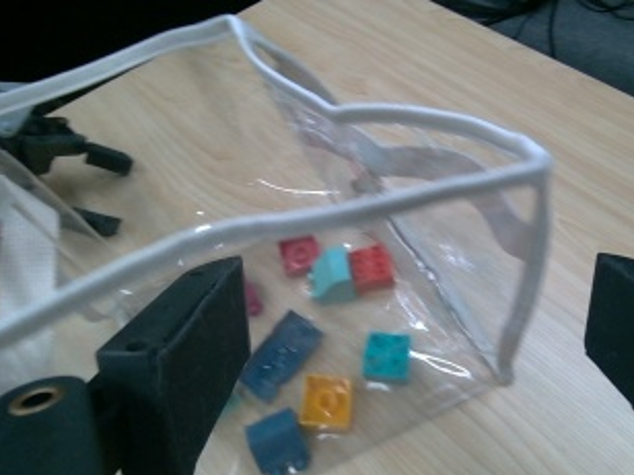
(1) How far does the blue brick @ x=289, y=346 extend at its longest? Round it. Use a full sentence.
Solution: The span of the blue brick @ x=289, y=346 along its longest direction is 7 cm.
(2) Estimate the blue brick @ x=289, y=346's real width, not how big it looks in the image. Round it. Use a full sentence.
Solution: The blue brick @ x=289, y=346 is approximately 3 cm in width.
